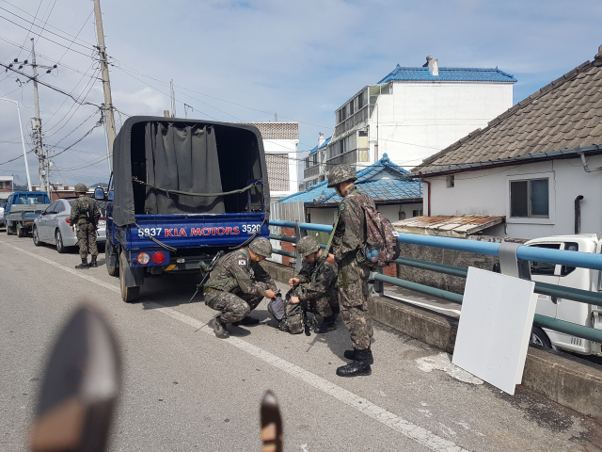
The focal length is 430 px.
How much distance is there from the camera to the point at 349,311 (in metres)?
3.81

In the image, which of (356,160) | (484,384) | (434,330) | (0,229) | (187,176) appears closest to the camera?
(484,384)

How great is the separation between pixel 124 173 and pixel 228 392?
12.1 feet

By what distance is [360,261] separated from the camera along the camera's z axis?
3.78 m

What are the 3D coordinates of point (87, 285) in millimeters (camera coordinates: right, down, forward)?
(-3775, 1054, 7594)

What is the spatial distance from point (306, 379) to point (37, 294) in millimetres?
5360

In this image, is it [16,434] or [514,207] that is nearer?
[16,434]

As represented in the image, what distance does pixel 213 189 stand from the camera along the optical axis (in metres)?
6.73

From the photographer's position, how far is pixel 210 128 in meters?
6.62

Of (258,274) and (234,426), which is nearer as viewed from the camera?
(234,426)

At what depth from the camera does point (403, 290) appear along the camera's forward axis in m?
11.4

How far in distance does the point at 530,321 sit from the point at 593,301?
16.7 inches

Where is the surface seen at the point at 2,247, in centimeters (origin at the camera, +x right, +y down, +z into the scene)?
(-974, 69, 1403)

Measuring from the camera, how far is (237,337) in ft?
15.6

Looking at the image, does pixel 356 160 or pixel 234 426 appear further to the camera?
pixel 356 160

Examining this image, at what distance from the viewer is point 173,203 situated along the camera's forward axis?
6.44 m

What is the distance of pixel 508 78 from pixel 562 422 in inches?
1456

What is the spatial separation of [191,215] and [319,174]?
44235 millimetres

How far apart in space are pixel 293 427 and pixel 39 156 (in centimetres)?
3633

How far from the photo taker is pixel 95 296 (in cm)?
682

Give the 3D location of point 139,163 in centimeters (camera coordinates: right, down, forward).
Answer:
(-258, -100, 689)

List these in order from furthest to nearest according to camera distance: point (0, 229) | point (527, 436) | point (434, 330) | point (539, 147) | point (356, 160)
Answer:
point (356, 160)
point (0, 229)
point (539, 147)
point (434, 330)
point (527, 436)

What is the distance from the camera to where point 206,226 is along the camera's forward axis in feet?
19.4
